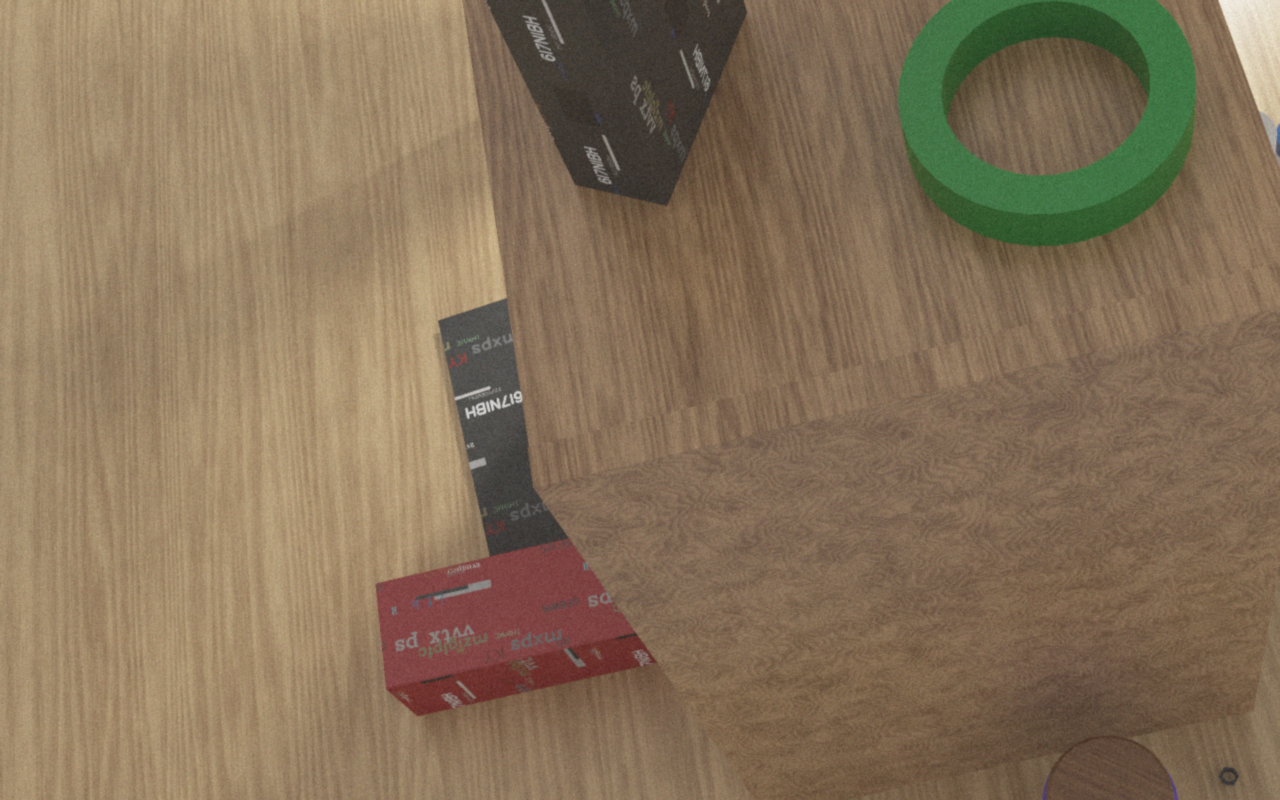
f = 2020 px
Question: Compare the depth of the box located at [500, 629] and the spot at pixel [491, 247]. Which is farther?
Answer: the spot at pixel [491, 247]

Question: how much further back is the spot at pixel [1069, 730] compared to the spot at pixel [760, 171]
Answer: roughly 37.0 cm

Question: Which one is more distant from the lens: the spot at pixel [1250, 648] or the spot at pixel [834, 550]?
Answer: the spot at pixel [1250, 648]

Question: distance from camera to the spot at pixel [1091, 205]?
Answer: roughly 72.5 cm

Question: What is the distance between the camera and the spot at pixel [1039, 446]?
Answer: roughly 79.4 cm

